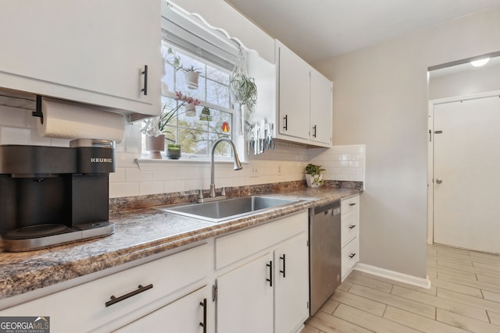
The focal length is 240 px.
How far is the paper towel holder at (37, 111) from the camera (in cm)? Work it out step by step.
Endpoints: (39, 95), (41, 124)
Physical size ≈ 10.6 cm
Size in pixels = √((41 − 39)² + (124 − 95)²) = 29 px
Depth = focal length × physical size / size in pixels = 240 × 10.6 / 29 = 87.7 cm
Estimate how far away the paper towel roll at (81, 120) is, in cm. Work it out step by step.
Endpoints: (37, 117), (124, 132)
Physical size ≈ 34.1 cm
Size in pixels = √((124 − 37)² + (132 − 117)²) = 88 px
Depth = focal length × physical size / size in pixels = 240 × 34.1 / 88 = 93.0 cm
